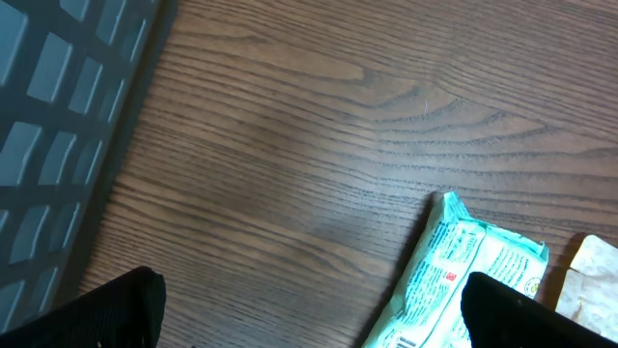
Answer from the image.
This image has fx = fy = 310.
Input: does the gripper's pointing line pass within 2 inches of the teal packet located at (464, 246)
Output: No
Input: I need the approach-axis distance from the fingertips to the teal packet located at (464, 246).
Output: Something like 3.0 inches.
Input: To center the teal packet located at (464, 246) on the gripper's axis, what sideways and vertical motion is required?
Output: Move 3.6 inches to the right and 1.8 inches down.
